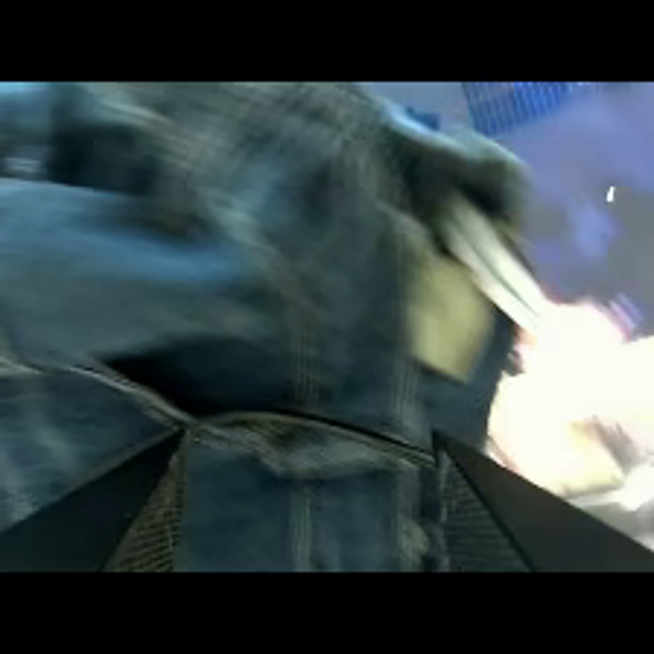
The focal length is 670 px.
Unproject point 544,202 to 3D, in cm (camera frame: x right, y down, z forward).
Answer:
(9.4, -5.8, 24.2)

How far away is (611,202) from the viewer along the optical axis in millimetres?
239

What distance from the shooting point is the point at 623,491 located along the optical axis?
0.265m

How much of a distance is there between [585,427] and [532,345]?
0.129ft

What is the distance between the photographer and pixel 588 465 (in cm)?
26.3

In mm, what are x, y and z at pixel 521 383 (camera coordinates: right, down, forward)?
(90, 8, 256)

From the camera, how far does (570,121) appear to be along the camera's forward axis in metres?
0.234

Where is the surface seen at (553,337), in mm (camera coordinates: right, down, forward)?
(101, -10, 251)

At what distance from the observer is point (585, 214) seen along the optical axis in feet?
0.791

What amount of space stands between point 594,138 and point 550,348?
76mm

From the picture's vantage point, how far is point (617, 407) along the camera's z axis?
255 millimetres

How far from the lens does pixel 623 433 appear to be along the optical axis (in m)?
0.258

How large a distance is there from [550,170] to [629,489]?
128mm

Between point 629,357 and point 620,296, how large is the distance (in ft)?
0.077

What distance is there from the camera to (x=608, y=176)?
9.34 inches

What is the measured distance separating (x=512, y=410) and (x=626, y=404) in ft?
0.138

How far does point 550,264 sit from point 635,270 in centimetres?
2.9

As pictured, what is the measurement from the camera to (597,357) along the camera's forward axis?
0.824 ft
